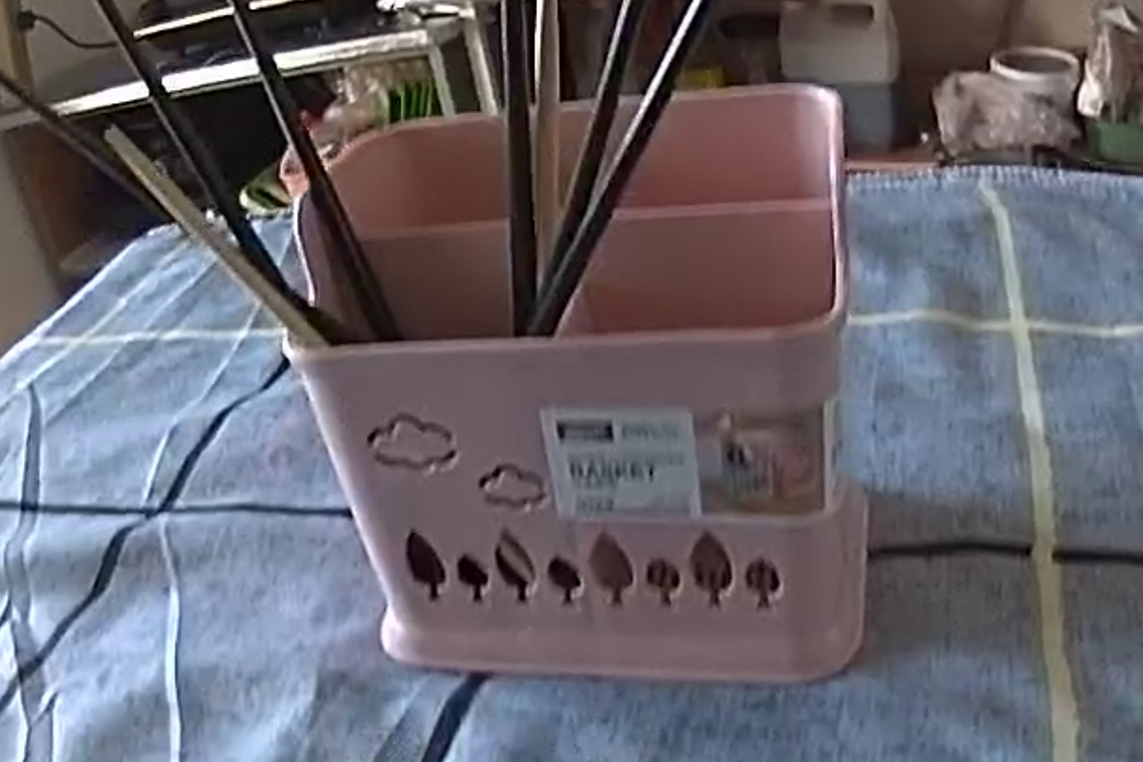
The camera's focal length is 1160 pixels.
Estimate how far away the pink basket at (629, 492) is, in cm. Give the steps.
Physical size: about 13.8 cm
Edges: (314, 412), (839, 380)
Size in pixels = sqrt((839 - 314)^2 + (412 - 380)^2) = 526 px
Depth = focal length * physical size / size in pixels = 1160 * 13.8 / 526 = 30.4 cm
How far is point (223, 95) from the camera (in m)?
1.549
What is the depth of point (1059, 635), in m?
0.302
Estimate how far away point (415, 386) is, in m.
0.297
